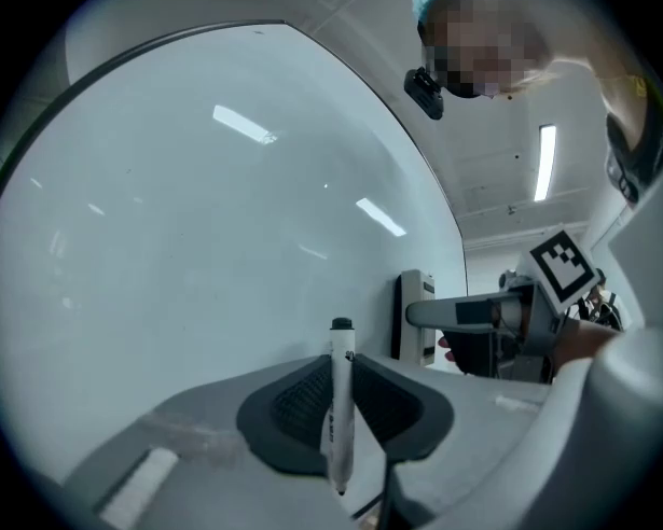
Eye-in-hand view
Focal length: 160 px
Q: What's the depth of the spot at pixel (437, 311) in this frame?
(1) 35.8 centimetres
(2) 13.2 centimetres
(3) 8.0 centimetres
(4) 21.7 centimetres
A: (2) 13.2 centimetres
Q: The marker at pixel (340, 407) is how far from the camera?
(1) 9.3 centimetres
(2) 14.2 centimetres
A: (1) 9.3 centimetres
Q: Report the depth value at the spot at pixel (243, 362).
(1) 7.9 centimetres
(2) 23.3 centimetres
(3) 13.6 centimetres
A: (1) 7.9 centimetres
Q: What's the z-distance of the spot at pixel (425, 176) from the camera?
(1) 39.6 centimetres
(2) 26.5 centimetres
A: (1) 39.6 centimetres
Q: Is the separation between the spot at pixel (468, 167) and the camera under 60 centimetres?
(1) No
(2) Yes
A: (1) No
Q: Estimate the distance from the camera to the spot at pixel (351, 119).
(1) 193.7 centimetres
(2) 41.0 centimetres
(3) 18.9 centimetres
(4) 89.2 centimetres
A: (3) 18.9 centimetres
